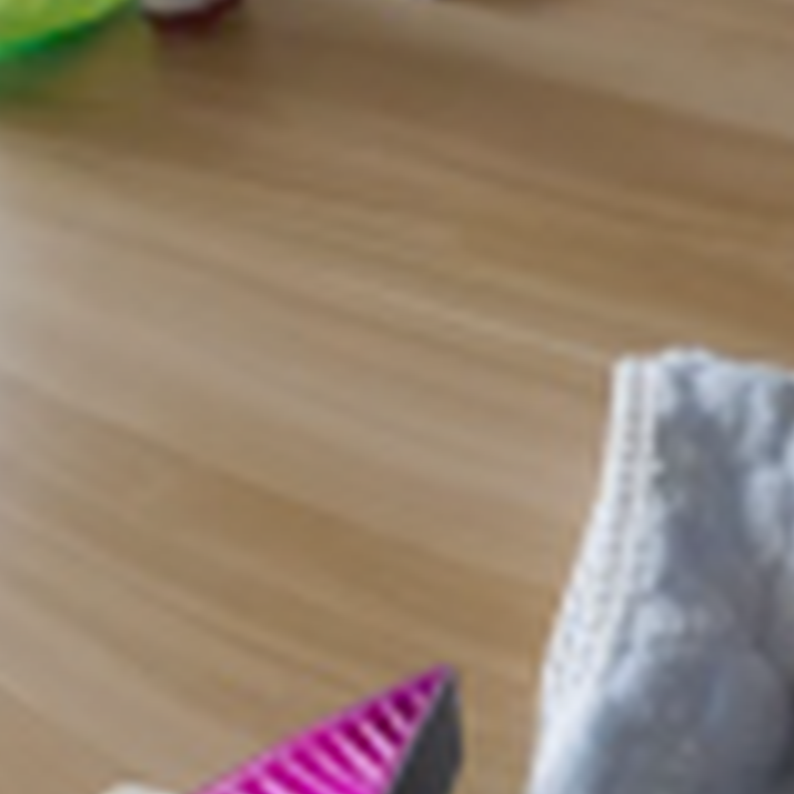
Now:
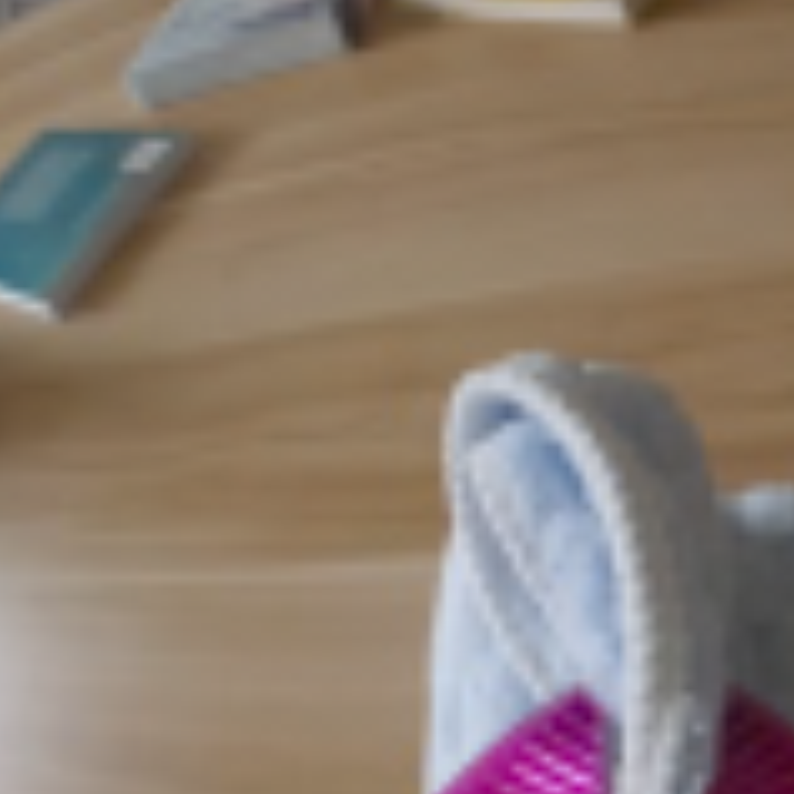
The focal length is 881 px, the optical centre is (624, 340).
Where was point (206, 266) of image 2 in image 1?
[679, 30]
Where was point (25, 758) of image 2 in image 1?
[283, 573]
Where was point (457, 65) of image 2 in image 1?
out of view
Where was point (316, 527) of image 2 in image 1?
out of view
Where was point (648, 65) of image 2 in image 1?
out of view
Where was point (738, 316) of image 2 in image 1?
out of view
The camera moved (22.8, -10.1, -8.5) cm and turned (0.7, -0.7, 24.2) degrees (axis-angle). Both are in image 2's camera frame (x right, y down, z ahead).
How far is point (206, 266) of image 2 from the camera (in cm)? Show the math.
Same point in image 1: (679, 30)
Lens distortion: too large to triangulate
Depth ≈ 50.3 cm
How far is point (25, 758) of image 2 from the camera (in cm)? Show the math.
Same point in image 1: (283, 573)
Lens distortion: too large to triangulate
Depth ≈ 30.4 cm
